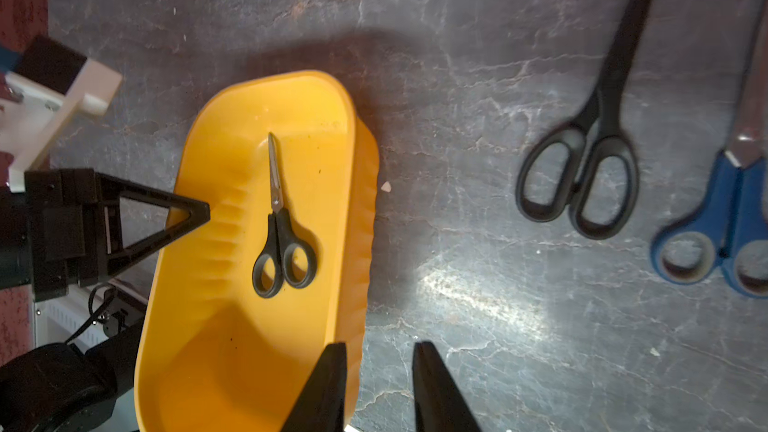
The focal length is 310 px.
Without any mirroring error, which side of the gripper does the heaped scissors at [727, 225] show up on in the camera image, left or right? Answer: Right
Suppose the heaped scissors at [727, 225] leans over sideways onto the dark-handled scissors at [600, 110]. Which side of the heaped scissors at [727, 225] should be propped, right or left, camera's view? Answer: Left
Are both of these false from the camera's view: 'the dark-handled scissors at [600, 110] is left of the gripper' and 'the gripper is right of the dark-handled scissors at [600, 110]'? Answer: Yes
